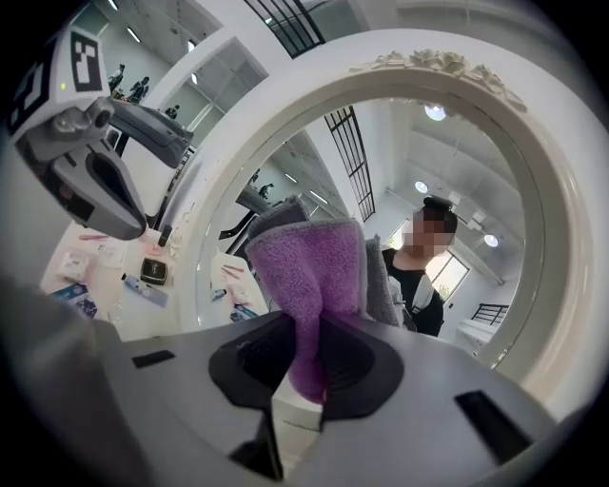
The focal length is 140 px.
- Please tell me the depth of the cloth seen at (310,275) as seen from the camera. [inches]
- 3.9 inches
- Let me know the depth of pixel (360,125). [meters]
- 2.751 meters
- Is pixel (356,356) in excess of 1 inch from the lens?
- yes
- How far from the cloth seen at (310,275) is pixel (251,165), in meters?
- 0.304 meters
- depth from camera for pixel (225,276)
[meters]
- 0.590 meters
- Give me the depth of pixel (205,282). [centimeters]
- 25.7 centimeters
